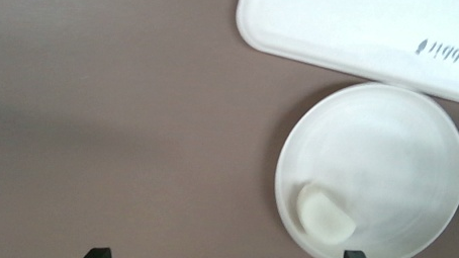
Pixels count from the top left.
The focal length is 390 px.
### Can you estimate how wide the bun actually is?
45 mm, roughly.

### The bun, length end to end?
It measures roughly 73 mm.

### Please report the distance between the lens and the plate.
I'd say 423 mm.

